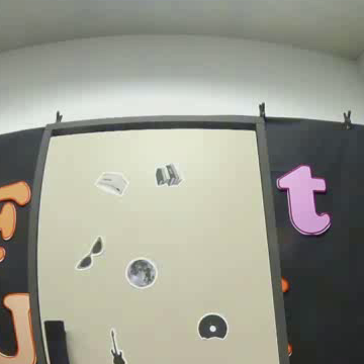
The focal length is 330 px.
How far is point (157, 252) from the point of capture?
0.471 metres

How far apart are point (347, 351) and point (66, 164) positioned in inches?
43.67

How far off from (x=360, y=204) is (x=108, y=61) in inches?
58.09

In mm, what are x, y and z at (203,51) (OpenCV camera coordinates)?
(73, -856, 1743)

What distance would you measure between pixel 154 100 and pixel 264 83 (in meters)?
0.568

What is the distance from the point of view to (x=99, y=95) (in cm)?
154.3

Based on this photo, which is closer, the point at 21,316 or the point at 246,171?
the point at 246,171

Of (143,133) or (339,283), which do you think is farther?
(339,283)

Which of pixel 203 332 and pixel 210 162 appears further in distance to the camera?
pixel 210 162

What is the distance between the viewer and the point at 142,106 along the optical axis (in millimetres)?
1516

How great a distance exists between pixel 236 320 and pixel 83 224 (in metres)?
0.281

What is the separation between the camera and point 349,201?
3.978ft

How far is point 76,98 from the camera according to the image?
153.1cm

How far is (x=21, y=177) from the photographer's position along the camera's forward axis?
3.812 feet

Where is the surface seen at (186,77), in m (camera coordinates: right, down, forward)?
(-0.005, -0.618, 1.629)

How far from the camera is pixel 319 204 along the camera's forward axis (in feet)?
3.878

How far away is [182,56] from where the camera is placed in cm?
171.1
